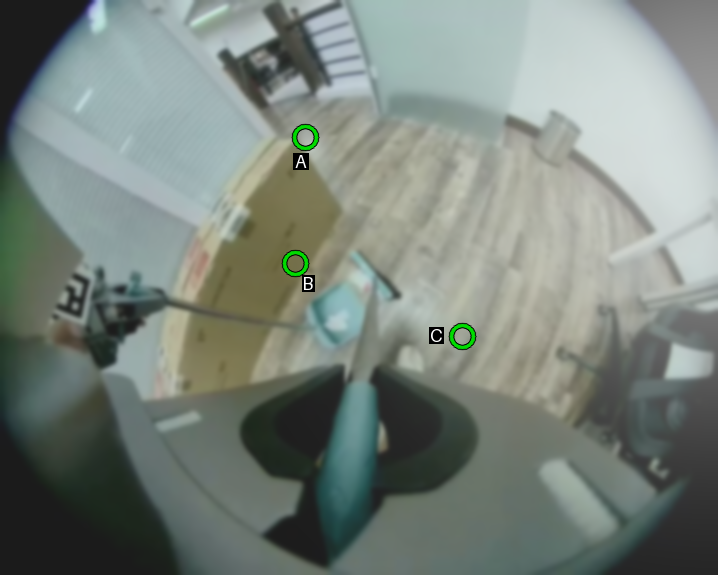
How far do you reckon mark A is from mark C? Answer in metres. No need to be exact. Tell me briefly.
I get 1.83 meters.

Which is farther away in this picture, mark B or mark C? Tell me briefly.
It's mark B.

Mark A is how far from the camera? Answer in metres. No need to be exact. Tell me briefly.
Maybe 1.16 meters.

